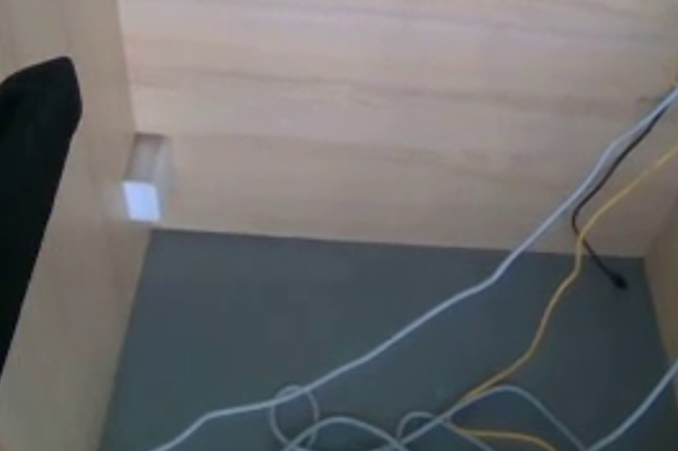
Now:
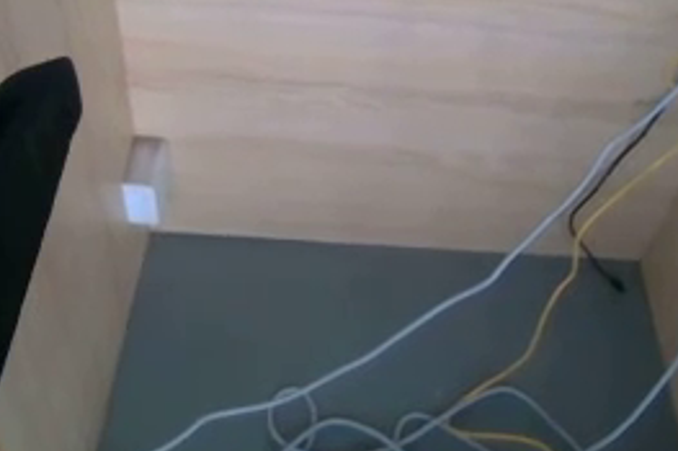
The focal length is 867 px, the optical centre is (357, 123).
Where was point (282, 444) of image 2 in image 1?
[284, 442]
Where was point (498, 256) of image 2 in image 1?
[502, 254]
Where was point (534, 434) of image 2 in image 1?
[537, 432]
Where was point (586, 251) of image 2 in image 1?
[589, 249]
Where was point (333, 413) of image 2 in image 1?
[335, 411]
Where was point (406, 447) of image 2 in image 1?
[408, 445]
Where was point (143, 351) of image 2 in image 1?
[145, 348]
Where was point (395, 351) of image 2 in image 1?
[398, 349]
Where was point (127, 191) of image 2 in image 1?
[129, 189]
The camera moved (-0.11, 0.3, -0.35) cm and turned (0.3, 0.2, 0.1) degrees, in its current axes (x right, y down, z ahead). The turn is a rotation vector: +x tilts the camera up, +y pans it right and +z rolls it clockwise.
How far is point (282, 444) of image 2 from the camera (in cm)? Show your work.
Same point in image 1: (284, 442)
Lens distortion: small
With the camera's turn undone = (284, 442) rotated by (-0.3, -0.2, -0.1) degrees = (281, 447)
Parallax in y = 447 - 444 = 3 px, too small to triangulate
Depth ≈ 113.5 cm
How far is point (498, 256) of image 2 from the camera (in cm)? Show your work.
Same point in image 1: (502, 254)
Lens distortion: small
With the camera's turn undone = (502, 254) rotated by (-0.3, -0.2, -0.1) degrees = (499, 258)
Parallax in y = 258 - 256 = 2 px, too small to triangulate
Depth ≈ 132.7 cm
